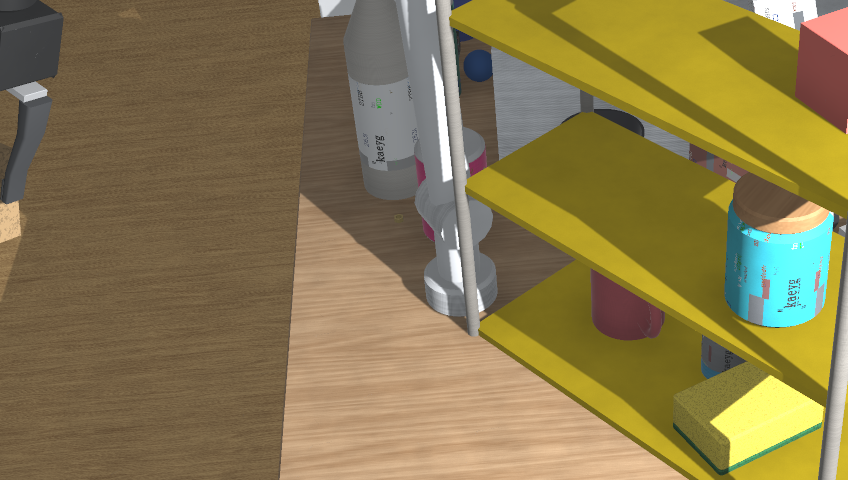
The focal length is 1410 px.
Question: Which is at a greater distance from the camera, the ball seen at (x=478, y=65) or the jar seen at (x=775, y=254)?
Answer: the ball

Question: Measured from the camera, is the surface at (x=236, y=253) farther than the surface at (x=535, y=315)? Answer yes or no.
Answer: yes

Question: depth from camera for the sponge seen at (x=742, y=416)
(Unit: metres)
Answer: 1.20 m

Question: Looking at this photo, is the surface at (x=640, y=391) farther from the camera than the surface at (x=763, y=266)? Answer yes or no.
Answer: yes

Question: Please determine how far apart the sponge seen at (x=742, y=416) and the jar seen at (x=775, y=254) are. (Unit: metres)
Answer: 0.21 m

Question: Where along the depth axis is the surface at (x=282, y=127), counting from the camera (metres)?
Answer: 3.20 m

